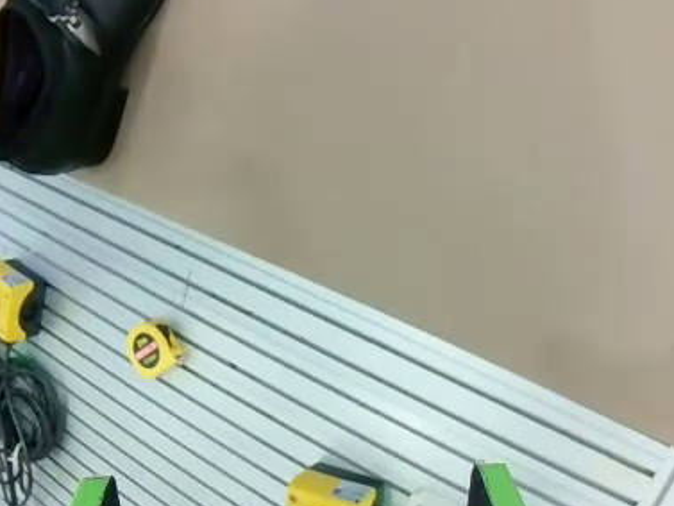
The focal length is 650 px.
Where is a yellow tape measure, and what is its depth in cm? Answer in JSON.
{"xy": [154, 347], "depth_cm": 67.7}
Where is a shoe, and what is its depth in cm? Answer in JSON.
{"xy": [75, 18], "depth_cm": 41.1}
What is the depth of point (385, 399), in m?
0.565
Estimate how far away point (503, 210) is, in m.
0.353
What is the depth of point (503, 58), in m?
0.336
